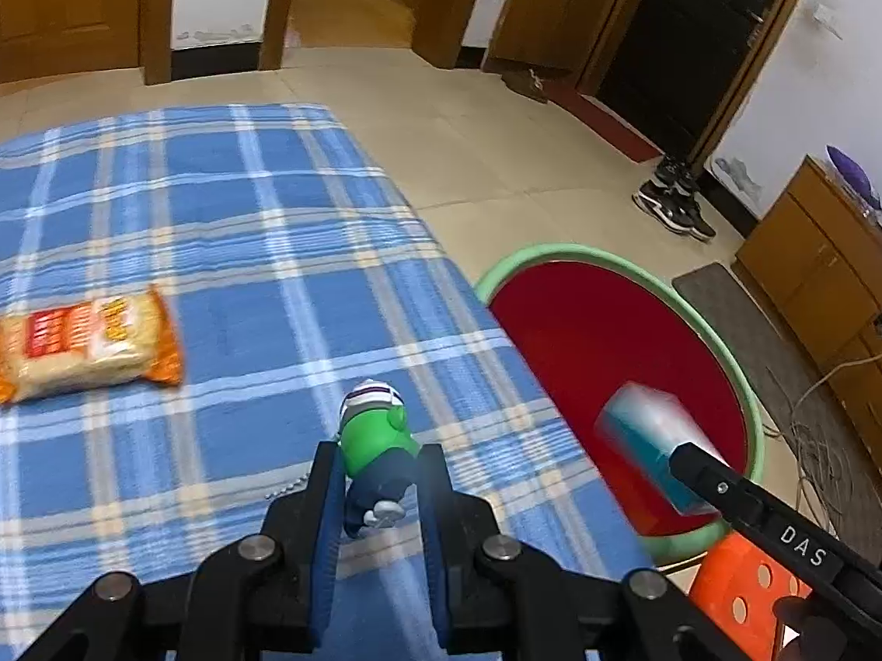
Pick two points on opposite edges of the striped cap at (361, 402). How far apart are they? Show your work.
Real size ≈ 1.7 cm
Endpoints: (340, 411), (394, 389)
Size in pixels = √((394 − 340)² + (411 − 389)²) = 58 px
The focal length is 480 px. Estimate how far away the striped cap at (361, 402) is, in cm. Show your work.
Depth = focal length × real size / size in pixels = 480 × 1.7 / 58 = 14.1 cm
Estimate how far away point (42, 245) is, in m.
0.22
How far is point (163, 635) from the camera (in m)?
0.06
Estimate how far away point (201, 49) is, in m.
1.43
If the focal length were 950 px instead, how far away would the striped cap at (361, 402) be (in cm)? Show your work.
Depth = focal length × real size / size in pixels = 950 × 1.7 / 58 = 27.8 cm
